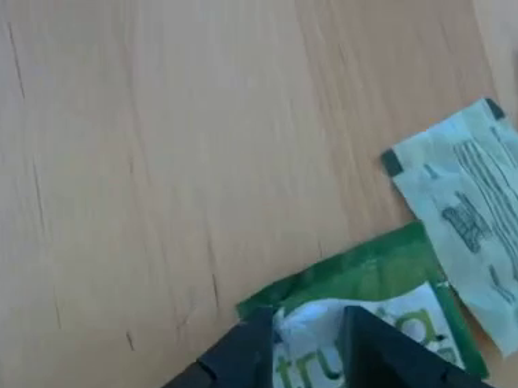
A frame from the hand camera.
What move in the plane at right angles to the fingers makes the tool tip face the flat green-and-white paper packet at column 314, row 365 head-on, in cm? right 0.4cm, down 0.7cm
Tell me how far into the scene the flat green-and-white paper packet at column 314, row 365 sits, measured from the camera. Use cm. 10.7cm
